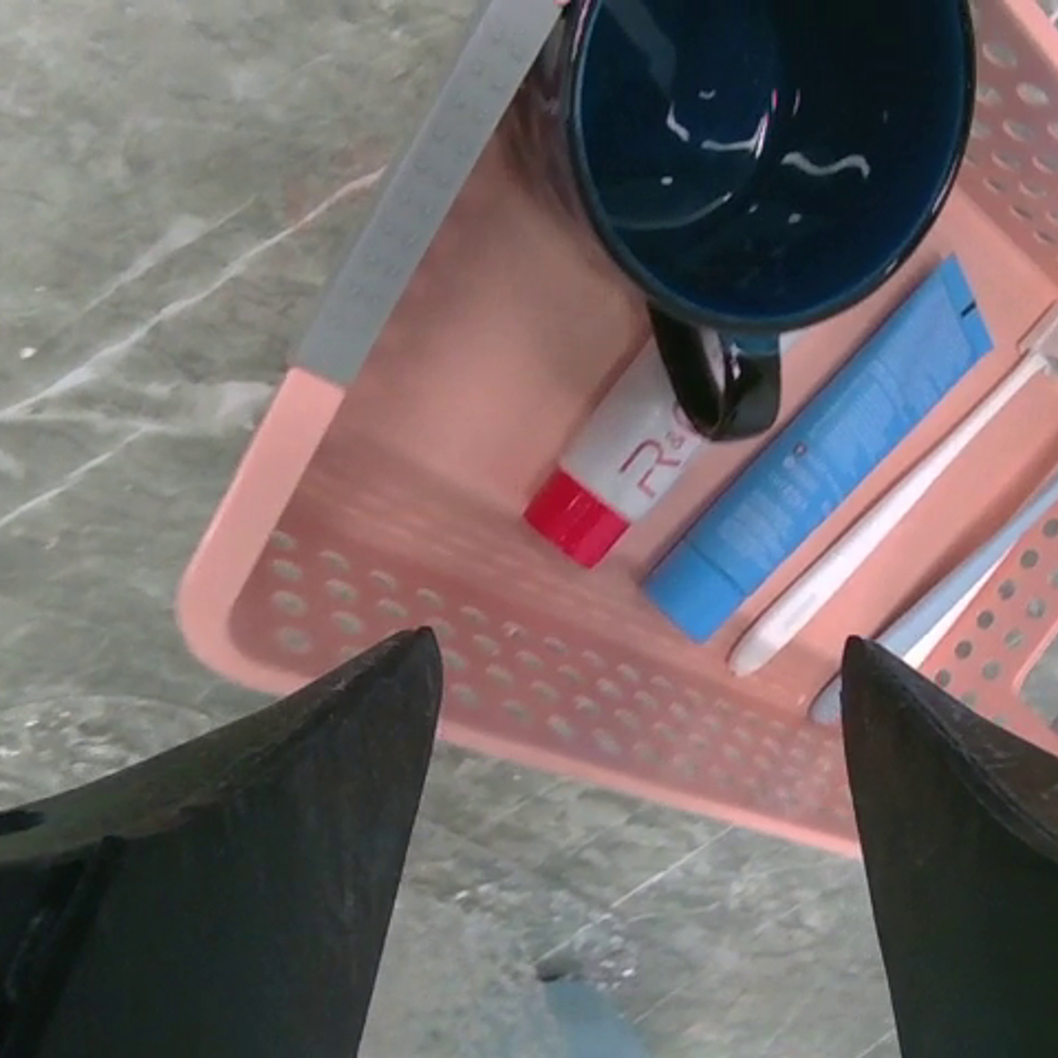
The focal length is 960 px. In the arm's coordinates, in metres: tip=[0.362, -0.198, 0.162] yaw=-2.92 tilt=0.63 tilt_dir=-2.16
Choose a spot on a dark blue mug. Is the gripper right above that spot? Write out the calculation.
Dark blue mug: at (743, 126)
Where the gripper would land: (411, 384)
Gap right in the image ≈ 0.092 m
Gap up in the image ≈ 0.065 m
Image right, in the arm's axes = (cos(yaw), sin(yaw)) = (cos(-2.92), sin(-2.92)) = (-0.976, -0.220)
Image up, in the arm's axes = (-sin(yaw), cos(yaw)) = (0.220, -0.976)
Move = gap right × image right + gap up × image up = 0.092 × (-0.976, -0.220) + 0.065 × (0.220, -0.976) = (-0.075, -0.084) m
New position = tip + move = (0.362, -0.198) + (-0.075, -0.084) = (0.287, -0.282) m
Distance to move = √((-0.075)² + (-0.084)²) = 0.113 m
Lined up (within 0.02 m)? 0.113 ≥ 0.02, so no
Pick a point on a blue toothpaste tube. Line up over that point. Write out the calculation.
Blue toothpaste tube: at (926, 347)
Where the gripper would land: (411, 384)
Gap right in the image ≈ 0.165 m
Gap up in the image ≈ -0.004 m
Image right, in the arm's axes = (cos(yaw), sin(yaw)) = (cos(-2.92), sin(-2.92)) = (-0.976, -0.220)
Image up, in the arm's axes = (-sin(yaw), cos(yaw)) = (0.220, -0.976)
Move = gap right × image right + gap up × image up = 0.165 × (-0.976, -0.220) + (-0.004) × (0.220, -0.976) = (-0.162, -0.032) m
New position = tip + move = (0.362, -0.198) + (-0.162, -0.032) = (0.200, -0.230) m
Distance to move = √((-0.162)² + (-0.032)²) = 0.165 m
Lined up already (within 0.02 m)? 0.165 ≥ 0.02, so no
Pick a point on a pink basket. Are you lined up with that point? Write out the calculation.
Pink basket: at (369, 541)
Where the gripper would land: (411, 384)
Gap right in the image ≈ -0.018 m
Gap up in the image ≈ -0.042 m
Image right, in the arm's axes = (cos(yaw), sin(yaw)) = (cos(-2.92), sin(-2.92)) = (-0.976, -0.220)
Image up, in the arm's axes = (-sin(yaw), cos(yaw)) = (0.220, -0.976)
Move = gap right × image right + gap up × image up = -0.018 × (-0.976, -0.220) + (-0.042) × (0.220, -0.976) = (0.008, 0.045) m
New position = tip + move = (0.362, -0.198) + (0.008, 0.045) = (0.370, -0.153) m
Distance to move = √(0.008² + 0.045²) = 0.046 m
Lined up (within 0.02 m)? 0.046 ≥ 0.02, so no
